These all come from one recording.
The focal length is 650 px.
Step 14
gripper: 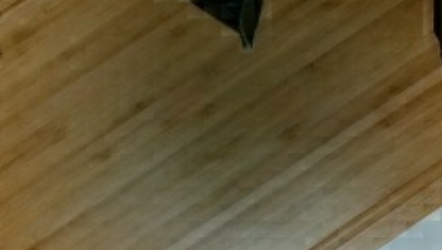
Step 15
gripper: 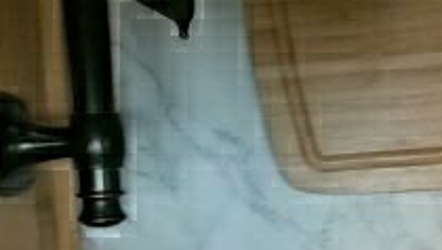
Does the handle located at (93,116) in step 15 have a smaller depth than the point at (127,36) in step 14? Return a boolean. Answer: true
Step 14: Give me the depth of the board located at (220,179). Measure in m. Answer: 0.432 m
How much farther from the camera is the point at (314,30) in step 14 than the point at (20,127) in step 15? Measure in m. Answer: 0.123 m
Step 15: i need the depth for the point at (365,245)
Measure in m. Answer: 0.389 m
